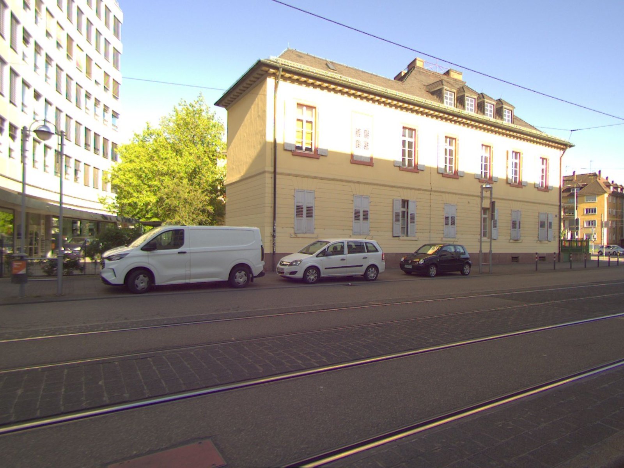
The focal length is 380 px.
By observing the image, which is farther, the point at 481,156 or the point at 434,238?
the point at 481,156

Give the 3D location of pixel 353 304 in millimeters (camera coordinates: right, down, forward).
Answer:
(888, 1448, 8257)

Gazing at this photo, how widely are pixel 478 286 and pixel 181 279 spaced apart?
383 inches

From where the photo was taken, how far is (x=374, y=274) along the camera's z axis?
627 inches

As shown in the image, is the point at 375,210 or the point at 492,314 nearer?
the point at 492,314

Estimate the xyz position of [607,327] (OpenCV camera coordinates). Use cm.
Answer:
(486, 148, 653)

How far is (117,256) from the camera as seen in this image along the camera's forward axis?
34.5 feet

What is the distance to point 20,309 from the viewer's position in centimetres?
770

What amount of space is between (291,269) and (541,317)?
8342 mm

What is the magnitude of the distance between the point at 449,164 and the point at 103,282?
68.6 ft

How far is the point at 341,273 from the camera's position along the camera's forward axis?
16495 mm

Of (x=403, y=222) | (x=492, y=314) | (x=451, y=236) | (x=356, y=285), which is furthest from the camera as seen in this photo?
(x=451, y=236)

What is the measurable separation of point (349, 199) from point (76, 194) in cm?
2624

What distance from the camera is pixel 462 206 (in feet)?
81.9

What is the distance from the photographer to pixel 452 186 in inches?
960

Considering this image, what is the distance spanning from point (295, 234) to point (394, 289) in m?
7.42

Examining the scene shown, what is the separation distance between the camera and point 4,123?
22.0 metres

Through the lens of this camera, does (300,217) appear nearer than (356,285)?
No

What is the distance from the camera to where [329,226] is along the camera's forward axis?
63.6ft

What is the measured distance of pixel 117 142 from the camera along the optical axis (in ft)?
118

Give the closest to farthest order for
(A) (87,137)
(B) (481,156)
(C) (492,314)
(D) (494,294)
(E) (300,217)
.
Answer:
(C) (492,314)
(D) (494,294)
(E) (300,217)
(B) (481,156)
(A) (87,137)

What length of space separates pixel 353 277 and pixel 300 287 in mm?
3998

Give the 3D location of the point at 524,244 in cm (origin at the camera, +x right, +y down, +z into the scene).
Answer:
(1556, 74, 2886)
